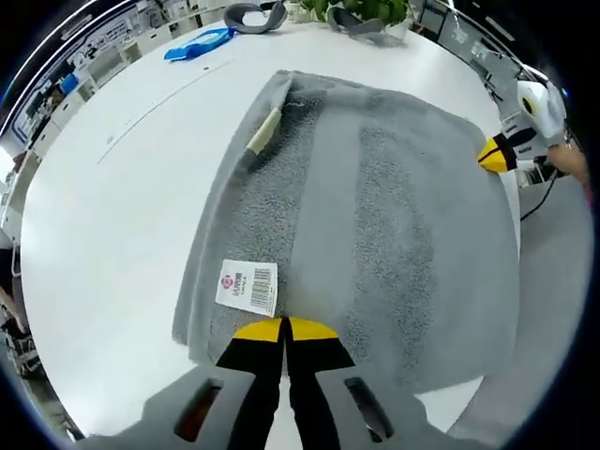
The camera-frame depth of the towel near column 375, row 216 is 0.13 m.
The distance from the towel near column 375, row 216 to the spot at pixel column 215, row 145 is 0.15 m.
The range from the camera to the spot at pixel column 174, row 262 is 0.13 m.
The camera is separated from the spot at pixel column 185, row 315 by 0.12 m.
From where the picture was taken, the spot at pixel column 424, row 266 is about 0.11 m away.
